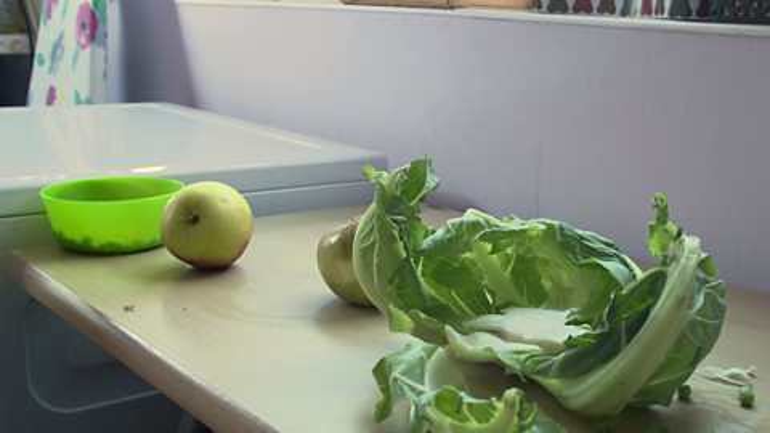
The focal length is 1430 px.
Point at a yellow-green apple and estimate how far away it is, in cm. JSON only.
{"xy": [207, 225], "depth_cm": 127.5}
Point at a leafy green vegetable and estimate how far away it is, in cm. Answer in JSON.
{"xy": [543, 297], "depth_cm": 108.2}
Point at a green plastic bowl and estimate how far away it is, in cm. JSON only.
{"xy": [108, 212], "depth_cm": 132.6}
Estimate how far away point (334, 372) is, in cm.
108.5
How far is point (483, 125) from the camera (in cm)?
154.8
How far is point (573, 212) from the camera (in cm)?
145.9
